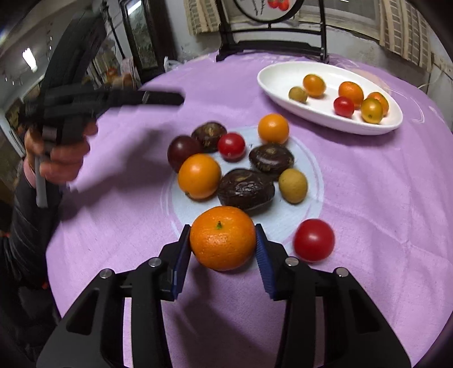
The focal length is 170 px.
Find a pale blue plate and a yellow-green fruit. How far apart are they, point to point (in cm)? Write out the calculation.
Pale blue plate: at (309, 204), depth ≈ 13.5 cm
Yellow-green fruit: at (293, 185), depth ≈ 12.6 cm
Difference in the image plane ≈ 2.5 cm
Depth difference = 13.5 − 12.6 = 0.9 cm
Distance = √(difference in the image plane² + depth difference²) = √(2.5² + 0.9²) = 2.7 cm
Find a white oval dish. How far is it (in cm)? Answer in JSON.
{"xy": [275, 82], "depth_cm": 26.5}
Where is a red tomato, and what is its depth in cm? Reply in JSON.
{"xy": [313, 240], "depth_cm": 9.4}
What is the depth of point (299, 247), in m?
0.098
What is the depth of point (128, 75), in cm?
137.7
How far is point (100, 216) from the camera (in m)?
0.170
